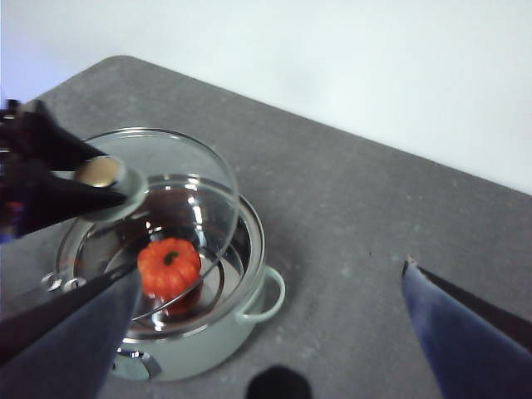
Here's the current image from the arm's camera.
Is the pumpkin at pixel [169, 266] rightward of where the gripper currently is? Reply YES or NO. NO.
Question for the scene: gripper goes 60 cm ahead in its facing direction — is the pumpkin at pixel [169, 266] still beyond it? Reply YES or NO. NO.
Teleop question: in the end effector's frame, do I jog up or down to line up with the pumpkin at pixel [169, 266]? Down.
